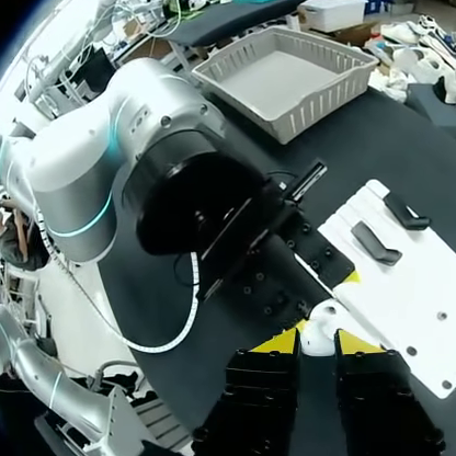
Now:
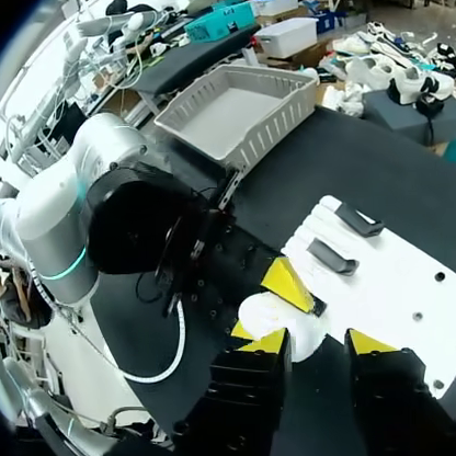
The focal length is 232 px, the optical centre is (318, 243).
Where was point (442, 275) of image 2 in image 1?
out of view
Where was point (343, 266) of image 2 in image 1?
[383, 255]
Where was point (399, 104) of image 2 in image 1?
[443, 102]
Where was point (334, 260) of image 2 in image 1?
[376, 247]
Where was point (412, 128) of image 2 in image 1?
[453, 129]
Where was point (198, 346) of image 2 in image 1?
[211, 318]
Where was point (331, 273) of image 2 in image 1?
[370, 259]
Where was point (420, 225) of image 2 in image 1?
out of view
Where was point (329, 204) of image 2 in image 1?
[376, 189]
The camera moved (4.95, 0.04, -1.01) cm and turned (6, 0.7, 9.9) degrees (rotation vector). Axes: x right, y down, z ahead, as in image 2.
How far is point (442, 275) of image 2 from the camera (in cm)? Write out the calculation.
Same point in image 1: out of view, so can't triangulate
Estimated depth ≈ 27.2 cm
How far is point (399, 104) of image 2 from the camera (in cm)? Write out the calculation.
Same point in image 1: (443, 102)
Lens distortion: too large to triangulate
Estimated depth ≈ 58.2 cm
